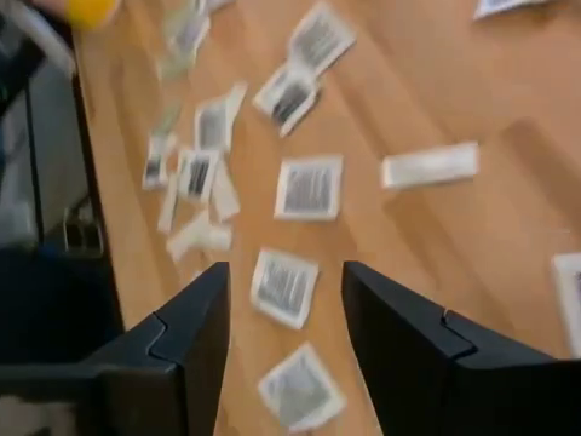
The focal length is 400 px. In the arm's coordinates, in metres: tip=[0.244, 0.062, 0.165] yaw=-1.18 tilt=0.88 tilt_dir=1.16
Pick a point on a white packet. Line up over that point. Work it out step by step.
White packet: at (444, 164)
Where the gripper would land: (458, 295)
Gap right in the image ~ 0.000 m
Gap up in the image ~ 0.084 m
Image right, in the arm's axes = (cos(yaw), sin(yaw)) = (cos(-1.18), sin(-1.18)) = (0.381, -0.925)
Image up, in the arm's axes = (-sin(yaw), cos(yaw)) = (0.925, 0.381)
Move = gap right * image right + gap up * image up = 0.000 * (0.381, -0.925) + 0.084 * (0.925, 0.381) = (0.078, 0.032) m
Goal = tip + move = (0.244, 0.062) + (0.078, 0.032) = (0.322, 0.094) m
Length of the move = sqrt(0.078**2 + 0.032**2) = 0.084 m
Already lined up (within 0.02 m)? 0.084 >= 0.02, so no
